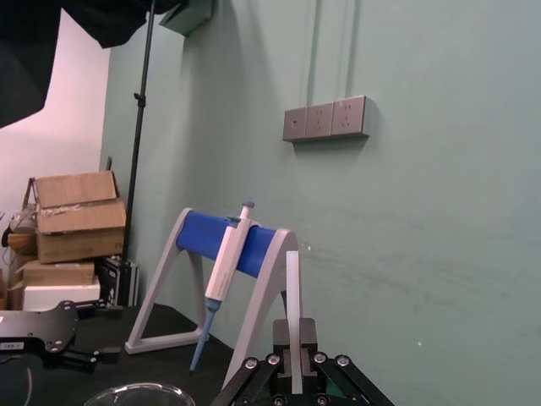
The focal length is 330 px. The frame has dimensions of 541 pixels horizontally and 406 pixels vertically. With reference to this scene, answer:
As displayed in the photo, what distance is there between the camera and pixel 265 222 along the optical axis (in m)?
1.03

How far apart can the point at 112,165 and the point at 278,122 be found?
1665mm

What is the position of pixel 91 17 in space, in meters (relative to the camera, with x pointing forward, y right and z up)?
(1.093, -0.603, 0.634)

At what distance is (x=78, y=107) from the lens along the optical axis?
2.36 m

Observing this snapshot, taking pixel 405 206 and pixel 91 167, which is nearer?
pixel 405 206

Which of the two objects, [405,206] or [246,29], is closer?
[405,206]

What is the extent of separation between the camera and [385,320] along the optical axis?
0.72m

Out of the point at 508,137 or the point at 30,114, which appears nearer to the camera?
the point at 508,137

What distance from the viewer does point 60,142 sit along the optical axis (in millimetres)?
2314

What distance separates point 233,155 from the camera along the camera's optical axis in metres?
1.18

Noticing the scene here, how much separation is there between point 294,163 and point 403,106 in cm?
33.6

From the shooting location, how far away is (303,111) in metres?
0.90

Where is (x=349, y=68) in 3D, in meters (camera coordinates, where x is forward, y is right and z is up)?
(0.838, 0.192, 0.353)

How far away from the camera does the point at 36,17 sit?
1.09 metres

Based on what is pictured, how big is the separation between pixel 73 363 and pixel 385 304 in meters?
0.58

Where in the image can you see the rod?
(292,305)

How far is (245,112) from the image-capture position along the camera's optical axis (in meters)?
1.15

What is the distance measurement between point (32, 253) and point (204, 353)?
1786 millimetres
